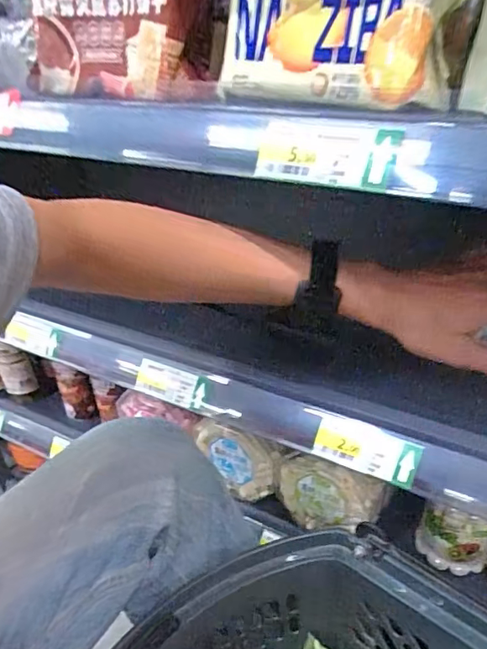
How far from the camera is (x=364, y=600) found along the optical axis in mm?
443

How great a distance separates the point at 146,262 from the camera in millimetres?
428

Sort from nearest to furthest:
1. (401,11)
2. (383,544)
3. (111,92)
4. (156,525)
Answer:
(401,11)
(156,525)
(383,544)
(111,92)

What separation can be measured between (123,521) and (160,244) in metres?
0.220

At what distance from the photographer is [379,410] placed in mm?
451

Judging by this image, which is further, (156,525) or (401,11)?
(156,525)

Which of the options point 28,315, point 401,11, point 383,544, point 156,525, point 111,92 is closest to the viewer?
point 401,11

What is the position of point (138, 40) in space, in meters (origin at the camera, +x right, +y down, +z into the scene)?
(-0.075, -0.200, 0.457)

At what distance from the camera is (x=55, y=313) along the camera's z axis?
678 mm

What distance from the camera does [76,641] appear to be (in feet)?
1.266

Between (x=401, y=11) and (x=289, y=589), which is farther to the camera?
(x=289, y=589)

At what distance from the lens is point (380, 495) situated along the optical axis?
0.492m

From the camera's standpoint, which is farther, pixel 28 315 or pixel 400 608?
pixel 28 315

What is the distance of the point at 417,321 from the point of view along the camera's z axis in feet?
1.355

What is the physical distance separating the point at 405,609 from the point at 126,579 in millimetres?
253

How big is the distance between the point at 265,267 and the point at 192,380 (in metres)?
0.171

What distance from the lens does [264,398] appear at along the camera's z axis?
49.1cm

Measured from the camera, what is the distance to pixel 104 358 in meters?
0.622

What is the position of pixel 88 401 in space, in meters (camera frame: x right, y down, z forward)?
(-0.231, 0.127, 0.773)

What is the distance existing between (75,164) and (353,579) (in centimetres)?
45.2

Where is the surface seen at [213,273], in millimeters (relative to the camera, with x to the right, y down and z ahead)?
(-21, -32, 421)

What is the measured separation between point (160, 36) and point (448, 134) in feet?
0.768

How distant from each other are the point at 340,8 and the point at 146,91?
0.164m
